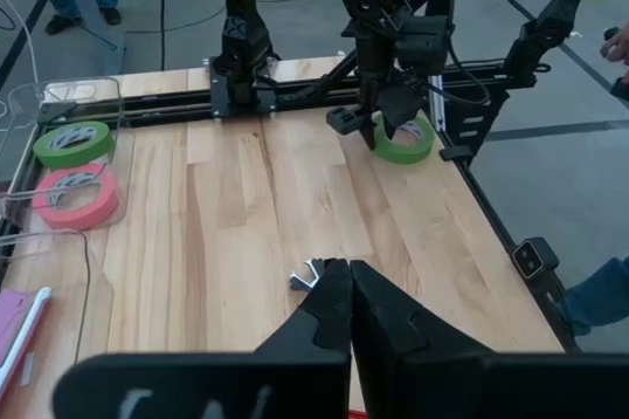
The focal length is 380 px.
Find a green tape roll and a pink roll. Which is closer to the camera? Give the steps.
Green tape roll: at (88, 134), depth ~ 65.8 cm
Pink roll: at (81, 218), depth ~ 56.1 cm
Depths: 56.1 < 65.8
Closer to the camera: pink roll
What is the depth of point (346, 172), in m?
0.67
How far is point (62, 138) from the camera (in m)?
0.65
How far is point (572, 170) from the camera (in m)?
1.88
